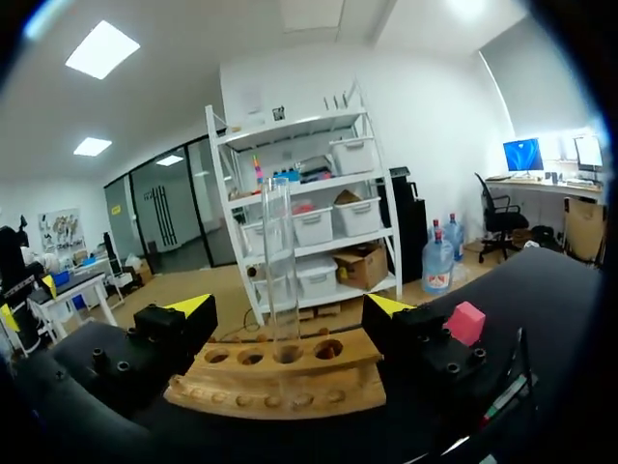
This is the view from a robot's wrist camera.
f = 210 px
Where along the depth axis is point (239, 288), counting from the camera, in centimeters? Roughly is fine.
about 231 cm
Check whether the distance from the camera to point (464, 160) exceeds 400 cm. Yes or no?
no
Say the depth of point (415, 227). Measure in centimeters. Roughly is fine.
about 148 cm
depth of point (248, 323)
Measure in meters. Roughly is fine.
about 1.58 m
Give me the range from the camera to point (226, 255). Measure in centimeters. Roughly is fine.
about 335 cm
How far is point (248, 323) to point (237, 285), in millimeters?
about 890 mm
